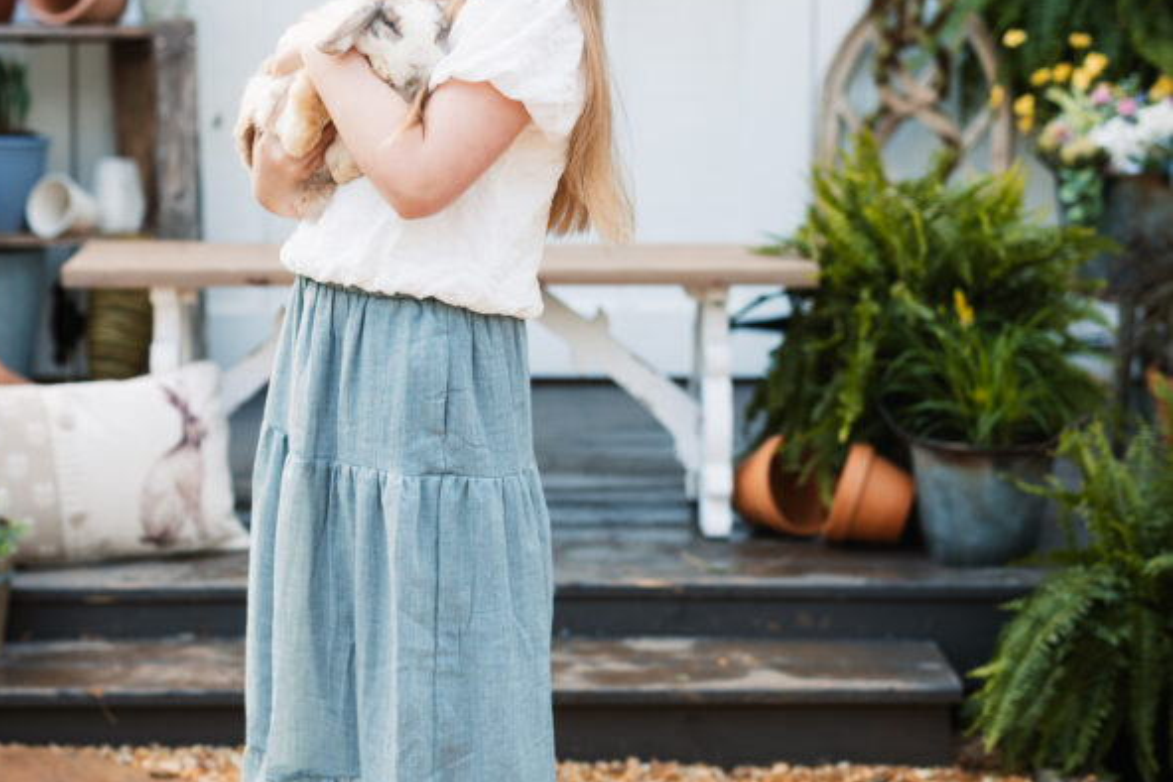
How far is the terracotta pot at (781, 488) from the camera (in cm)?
407.4
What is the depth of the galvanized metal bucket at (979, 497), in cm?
384.2
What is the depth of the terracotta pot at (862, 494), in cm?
395.7
